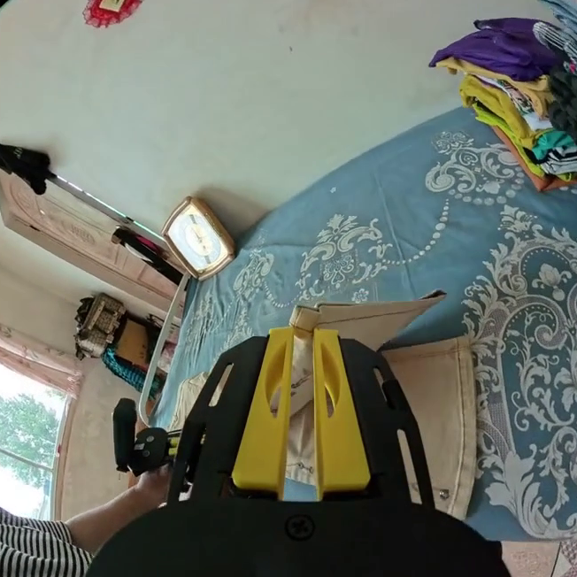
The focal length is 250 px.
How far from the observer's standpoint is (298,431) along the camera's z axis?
439 mm

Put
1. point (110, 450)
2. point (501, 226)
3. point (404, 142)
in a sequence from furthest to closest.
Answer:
point (110, 450), point (404, 142), point (501, 226)

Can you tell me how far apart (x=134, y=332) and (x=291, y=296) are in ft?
8.463

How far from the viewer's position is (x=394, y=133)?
0.766 meters

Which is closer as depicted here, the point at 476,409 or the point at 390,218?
the point at 476,409

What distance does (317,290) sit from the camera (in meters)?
0.663

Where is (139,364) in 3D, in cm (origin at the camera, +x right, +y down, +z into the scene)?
(-172.7, 79.3, 247.6)

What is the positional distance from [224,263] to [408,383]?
3.702ft

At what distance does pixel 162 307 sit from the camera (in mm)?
2448

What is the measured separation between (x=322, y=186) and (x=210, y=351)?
2.601 feet

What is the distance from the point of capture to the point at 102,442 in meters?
2.390

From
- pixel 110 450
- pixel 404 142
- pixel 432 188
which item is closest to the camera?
pixel 432 188

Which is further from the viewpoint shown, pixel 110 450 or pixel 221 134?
pixel 110 450

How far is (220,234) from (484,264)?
3.743 ft

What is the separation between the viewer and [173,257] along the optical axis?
156.6cm

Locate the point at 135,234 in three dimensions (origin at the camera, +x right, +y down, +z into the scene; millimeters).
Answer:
(-985, -380, 1456)

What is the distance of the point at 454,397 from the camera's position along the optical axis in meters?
0.279

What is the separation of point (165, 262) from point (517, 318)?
1774 millimetres

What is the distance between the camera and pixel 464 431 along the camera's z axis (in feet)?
0.793

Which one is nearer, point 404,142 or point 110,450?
point 404,142

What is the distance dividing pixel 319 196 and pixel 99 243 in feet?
6.035

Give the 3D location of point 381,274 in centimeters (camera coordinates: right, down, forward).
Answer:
(20.3, -3.5, 52.4)

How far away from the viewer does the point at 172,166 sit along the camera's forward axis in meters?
1.063
